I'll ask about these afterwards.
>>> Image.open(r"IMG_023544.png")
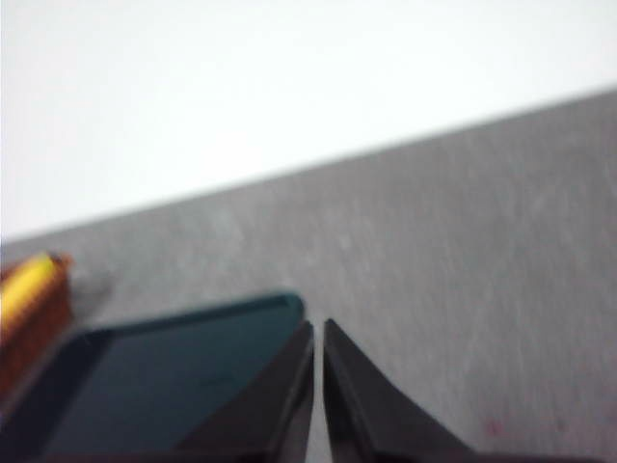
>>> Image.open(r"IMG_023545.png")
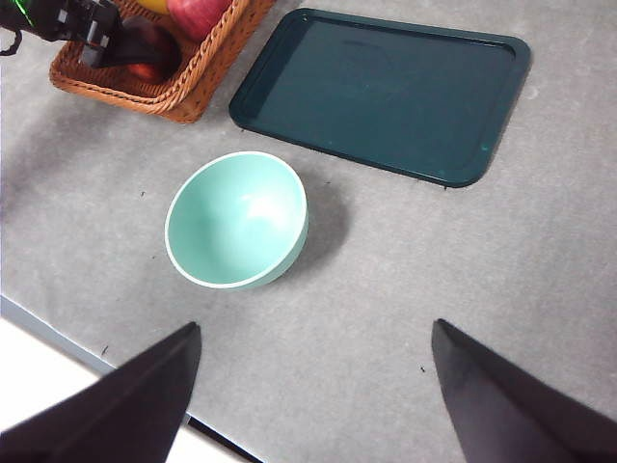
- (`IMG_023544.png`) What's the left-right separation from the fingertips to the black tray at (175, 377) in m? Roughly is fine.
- 0.12 metres left or so.
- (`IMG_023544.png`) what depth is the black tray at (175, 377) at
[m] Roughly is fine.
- The depth is 0.38 metres.
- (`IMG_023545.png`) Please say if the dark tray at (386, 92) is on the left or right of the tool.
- I'm going with right.
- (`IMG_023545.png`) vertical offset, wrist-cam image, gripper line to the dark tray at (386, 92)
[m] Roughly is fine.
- Shift 0.04 metres up to line up.
